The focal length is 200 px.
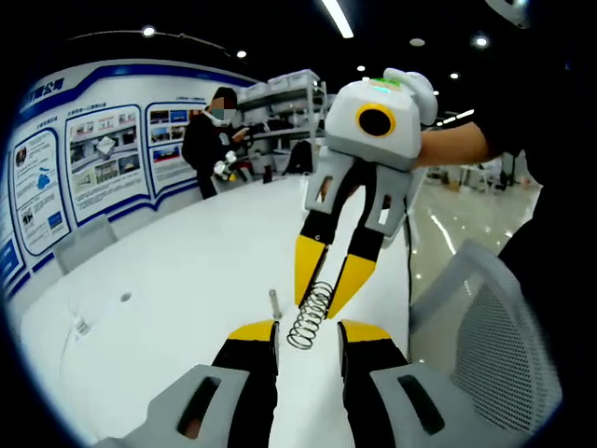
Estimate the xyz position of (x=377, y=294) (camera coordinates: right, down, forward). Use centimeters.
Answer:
(13.8, 12.5, 34.5)

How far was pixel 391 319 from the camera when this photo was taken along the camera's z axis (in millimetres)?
284

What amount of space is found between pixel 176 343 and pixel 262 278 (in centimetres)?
23.3

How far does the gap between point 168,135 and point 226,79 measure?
55.29 inches

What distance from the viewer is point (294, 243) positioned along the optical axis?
56.4 cm

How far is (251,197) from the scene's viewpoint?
1129 mm

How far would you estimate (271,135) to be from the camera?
2.31 meters

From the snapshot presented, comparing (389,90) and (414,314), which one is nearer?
(389,90)

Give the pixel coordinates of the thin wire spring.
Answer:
(310, 312)

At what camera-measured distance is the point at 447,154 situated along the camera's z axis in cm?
19.7

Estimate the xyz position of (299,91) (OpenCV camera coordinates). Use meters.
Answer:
(-0.063, -1.720, 2.064)

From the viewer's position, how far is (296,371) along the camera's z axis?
218mm

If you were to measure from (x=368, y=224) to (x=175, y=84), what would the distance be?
2.83 metres

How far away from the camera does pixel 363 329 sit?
0.291 feet

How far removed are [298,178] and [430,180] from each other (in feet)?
14.77

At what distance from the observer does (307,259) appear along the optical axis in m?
0.13

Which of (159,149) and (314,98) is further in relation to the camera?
(314,98)

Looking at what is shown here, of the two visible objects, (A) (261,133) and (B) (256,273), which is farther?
(A) (261,133)
